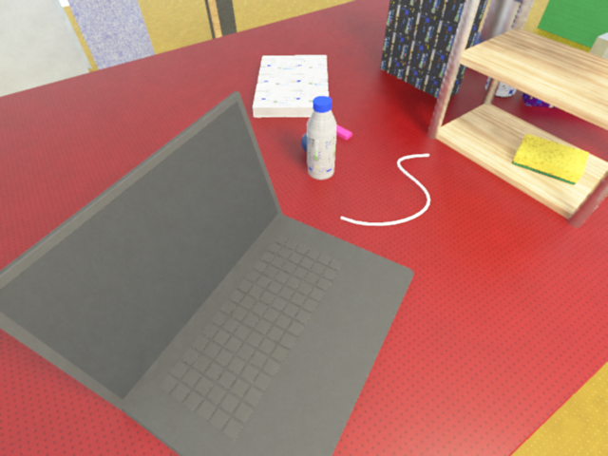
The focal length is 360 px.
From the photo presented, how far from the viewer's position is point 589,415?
1.241 m

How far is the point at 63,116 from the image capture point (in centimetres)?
82.0

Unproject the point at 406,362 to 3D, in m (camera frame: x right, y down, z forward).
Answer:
(0.127, 0.167, 0.451)

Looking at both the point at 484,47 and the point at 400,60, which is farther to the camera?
the point at 400,60

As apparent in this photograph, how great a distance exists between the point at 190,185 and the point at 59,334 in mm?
197

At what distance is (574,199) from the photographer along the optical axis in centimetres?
60.8

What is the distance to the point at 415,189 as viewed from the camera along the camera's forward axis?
646 mm

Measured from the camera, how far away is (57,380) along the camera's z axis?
17.55 inches

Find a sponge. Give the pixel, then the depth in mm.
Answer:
(551, 159), 633 mm

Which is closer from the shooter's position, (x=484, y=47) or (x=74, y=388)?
(x=74, y=388)

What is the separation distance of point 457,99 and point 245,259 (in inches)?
24.66

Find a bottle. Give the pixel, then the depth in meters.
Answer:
(321, 139), 0.600 meters

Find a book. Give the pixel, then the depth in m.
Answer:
(290, 85), 0.839 m

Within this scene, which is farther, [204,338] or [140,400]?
[204,338]

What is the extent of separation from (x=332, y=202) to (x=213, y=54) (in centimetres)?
64.4

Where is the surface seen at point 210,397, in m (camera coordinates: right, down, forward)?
(-0.107, 0.194, 0.417)

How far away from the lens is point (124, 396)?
1.351 ft

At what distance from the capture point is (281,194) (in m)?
0.646

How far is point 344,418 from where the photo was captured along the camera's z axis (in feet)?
1.317

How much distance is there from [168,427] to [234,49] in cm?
94.8
